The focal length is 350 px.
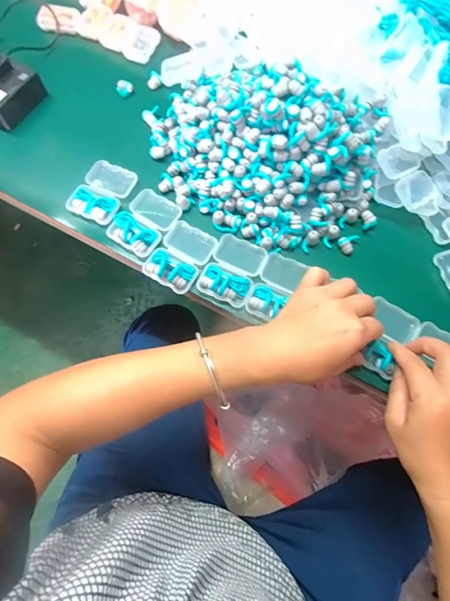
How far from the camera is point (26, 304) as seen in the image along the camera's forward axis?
45.76 inches

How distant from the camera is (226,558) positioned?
34.0cm

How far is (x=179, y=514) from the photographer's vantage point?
358mm

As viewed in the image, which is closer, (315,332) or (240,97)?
(315,332)

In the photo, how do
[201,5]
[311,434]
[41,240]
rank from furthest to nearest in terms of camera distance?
[41,240] > [311,434] > [201,5]

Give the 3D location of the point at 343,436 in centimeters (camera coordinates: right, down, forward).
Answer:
(27.0, 30.9, 80.1)

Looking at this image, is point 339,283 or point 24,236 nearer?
point 339,283

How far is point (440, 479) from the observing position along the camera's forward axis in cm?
28.2

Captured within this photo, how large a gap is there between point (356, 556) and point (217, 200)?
1.514ft

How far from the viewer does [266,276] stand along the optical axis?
390 mm

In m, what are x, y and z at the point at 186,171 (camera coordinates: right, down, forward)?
(-0.046, -0.154, 0.420)

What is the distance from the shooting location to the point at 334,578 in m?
0.413

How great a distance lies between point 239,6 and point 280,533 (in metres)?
0.729

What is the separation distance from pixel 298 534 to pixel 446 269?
37.8 centimetres

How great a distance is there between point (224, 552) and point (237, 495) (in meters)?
0.153

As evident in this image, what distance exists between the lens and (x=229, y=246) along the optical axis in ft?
1.316

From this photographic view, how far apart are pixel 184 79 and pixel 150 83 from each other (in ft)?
0.156

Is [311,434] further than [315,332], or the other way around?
[311,434]

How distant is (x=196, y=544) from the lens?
0.336 metres

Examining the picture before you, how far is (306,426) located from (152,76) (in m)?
0.762

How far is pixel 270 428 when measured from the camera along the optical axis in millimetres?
555

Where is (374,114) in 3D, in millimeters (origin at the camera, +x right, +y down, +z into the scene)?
(171, -212, 402)

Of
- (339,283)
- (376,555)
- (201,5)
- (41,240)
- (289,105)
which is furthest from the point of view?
(41,240)
